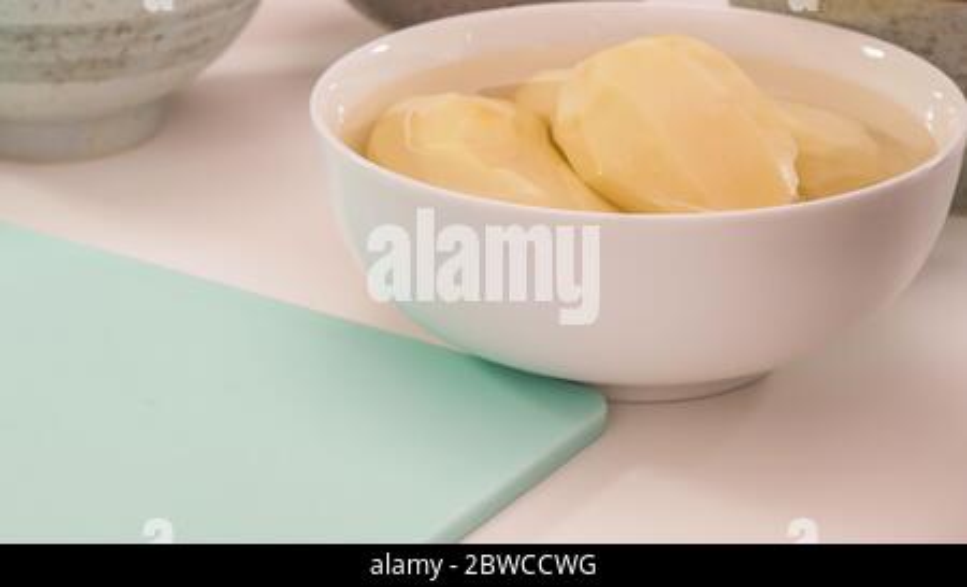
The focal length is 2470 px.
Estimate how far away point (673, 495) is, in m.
0.682
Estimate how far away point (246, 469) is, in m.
0.682
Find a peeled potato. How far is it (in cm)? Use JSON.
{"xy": [675, 130], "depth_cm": 70.2}
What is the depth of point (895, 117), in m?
0.755
